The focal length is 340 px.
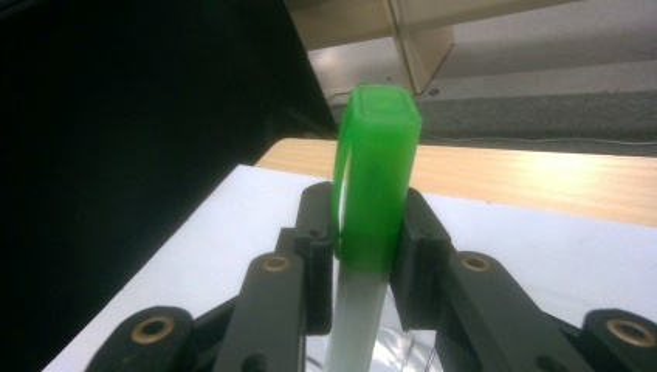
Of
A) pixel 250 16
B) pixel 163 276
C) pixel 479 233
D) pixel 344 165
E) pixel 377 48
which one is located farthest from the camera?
pixel 377 48

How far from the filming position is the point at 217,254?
1.381ft

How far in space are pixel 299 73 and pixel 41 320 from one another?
122.1 cm

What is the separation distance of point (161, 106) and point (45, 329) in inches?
29.92

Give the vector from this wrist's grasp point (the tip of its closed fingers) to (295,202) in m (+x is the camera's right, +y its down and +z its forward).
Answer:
(-0.051, 0.014, 0.324)

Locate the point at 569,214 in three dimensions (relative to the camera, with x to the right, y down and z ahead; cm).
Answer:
(20.1, 2.4, 27.8)

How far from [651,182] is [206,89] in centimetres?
129.0

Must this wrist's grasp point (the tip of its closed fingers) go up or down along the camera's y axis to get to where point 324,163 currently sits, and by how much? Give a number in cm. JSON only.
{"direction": "up", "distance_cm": 4.0}

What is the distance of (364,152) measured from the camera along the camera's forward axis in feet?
0.241

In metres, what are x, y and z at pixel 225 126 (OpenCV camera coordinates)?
(-0.410, -0.239, 1.346)

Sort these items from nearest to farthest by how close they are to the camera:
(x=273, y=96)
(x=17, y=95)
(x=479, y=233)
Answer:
(x=479, y=233) → (x=17, y=95) → (x=273, y=96)

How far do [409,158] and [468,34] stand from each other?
238.9cm

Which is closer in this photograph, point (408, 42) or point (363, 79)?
point (408, 42)

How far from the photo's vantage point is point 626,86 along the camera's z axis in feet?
4.237

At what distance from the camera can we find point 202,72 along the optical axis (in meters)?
1.265

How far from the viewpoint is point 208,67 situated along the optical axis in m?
1.283

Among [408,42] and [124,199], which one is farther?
[408,42]

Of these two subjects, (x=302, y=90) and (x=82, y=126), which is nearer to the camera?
(x=82, y=126)

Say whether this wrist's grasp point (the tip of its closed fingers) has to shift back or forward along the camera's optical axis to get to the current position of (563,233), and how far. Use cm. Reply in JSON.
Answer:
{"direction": "forward", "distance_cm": 15.6}

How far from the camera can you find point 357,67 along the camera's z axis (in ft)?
7.804

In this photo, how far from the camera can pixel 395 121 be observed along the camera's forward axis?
7.2 centimetres

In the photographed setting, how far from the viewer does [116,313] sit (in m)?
0.415

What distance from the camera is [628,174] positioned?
0.305 m

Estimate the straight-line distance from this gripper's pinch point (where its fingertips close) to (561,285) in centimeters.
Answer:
21.6

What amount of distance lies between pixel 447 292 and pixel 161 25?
1.378 m

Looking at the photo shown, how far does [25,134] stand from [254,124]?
2.459ft

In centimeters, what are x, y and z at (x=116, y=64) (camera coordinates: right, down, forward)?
(-67.4, -38.9, 106.8)
